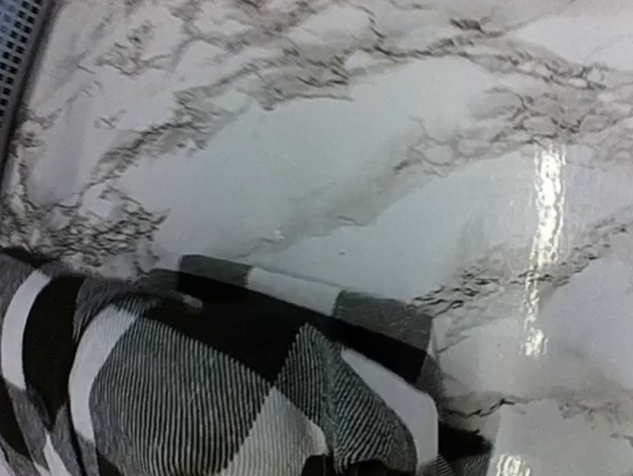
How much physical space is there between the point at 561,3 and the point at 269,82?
0.14 m

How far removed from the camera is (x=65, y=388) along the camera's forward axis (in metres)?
0.10

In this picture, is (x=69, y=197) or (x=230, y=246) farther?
(x=69, y=197)

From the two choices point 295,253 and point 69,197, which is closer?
point 295,253

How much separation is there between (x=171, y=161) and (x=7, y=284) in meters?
0.14

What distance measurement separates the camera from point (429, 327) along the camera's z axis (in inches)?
6.89

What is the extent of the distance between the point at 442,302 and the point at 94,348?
0.406 feet

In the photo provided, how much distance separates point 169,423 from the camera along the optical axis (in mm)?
92

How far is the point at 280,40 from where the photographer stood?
0.23 m

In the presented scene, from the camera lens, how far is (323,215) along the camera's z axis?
203 millimetres

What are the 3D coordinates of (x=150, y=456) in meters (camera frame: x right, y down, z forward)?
(-0.037, 0.048, 0.091)

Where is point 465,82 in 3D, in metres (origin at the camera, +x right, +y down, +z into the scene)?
(0.060, -0.063, 0.177)

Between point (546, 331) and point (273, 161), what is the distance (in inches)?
5.58

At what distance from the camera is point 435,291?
175mm

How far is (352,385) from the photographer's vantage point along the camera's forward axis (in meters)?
0.09

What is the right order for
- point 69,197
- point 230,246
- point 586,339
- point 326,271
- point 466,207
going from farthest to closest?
point 69,197
point 230,246
point 326,271
point 466,207
point 586,339

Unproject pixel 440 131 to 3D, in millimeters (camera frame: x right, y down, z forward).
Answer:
(50, -43, 180)

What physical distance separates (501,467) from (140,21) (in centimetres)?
34.1

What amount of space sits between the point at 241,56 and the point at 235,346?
18.5 cm

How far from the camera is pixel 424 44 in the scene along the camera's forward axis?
0.19m

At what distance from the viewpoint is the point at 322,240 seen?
202mm

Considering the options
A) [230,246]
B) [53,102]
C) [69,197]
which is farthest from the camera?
[53,102]

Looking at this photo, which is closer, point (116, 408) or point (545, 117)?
point (116, 408)
